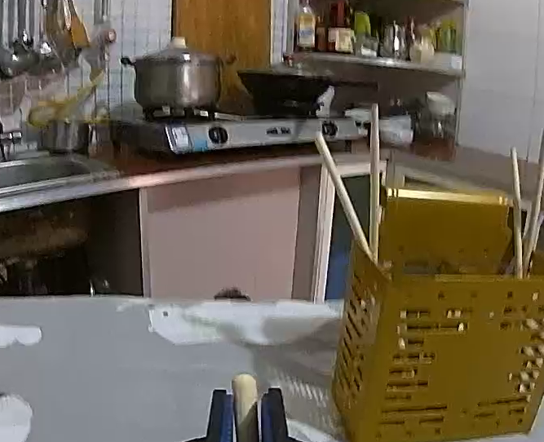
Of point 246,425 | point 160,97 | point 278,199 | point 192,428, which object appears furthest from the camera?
point 278,199

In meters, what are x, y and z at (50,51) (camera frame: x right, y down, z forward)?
(-0.637, -0.515, 1.329)

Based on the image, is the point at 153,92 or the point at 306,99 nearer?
the point at 153,92

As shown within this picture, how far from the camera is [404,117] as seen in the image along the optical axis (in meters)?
2.101

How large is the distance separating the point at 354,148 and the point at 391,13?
0.794 m

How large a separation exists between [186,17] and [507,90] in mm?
1285

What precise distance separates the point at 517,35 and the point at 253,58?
108.0 cm

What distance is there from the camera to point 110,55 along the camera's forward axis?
60.74 inches

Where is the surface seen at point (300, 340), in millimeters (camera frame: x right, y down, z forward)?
(26, 106, 443)

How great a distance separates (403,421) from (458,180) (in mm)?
1310

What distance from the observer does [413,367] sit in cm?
30.3

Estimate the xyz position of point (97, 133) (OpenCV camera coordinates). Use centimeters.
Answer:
(-52.9, -27.8, 147.0)

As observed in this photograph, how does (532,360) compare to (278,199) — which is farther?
(278,199)

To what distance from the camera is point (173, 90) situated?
1.321 meters

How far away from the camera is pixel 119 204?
3.816 feet

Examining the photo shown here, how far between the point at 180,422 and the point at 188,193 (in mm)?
933

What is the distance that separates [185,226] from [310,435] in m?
0.966

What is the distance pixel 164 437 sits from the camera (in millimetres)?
313

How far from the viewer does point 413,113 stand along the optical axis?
2090mm

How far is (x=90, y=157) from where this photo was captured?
51.36 inches

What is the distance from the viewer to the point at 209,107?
1405mm

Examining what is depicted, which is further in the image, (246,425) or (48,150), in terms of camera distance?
(48,150)

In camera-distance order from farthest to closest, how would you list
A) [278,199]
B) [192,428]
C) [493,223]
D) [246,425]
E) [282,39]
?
[282,39] → [278,199] → [493,223] → [192,428] → [246,425]
